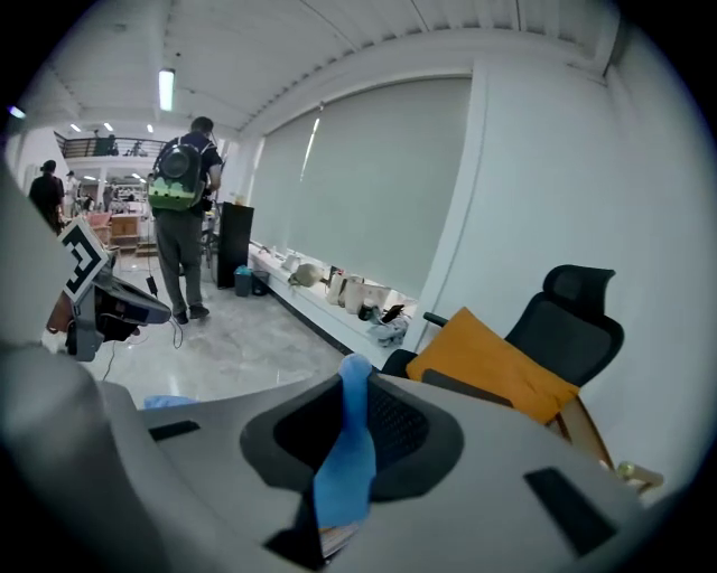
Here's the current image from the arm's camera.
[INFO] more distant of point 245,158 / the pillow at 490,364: point 245,158
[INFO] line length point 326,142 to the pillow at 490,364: 2.21 meters
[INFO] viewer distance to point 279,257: 2.11 meters
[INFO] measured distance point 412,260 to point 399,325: 0.48 meters
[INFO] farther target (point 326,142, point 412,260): point 326,142
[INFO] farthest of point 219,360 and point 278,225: point 278,225
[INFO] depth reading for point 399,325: 1.04 meters
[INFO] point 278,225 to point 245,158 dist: 2.28 meters
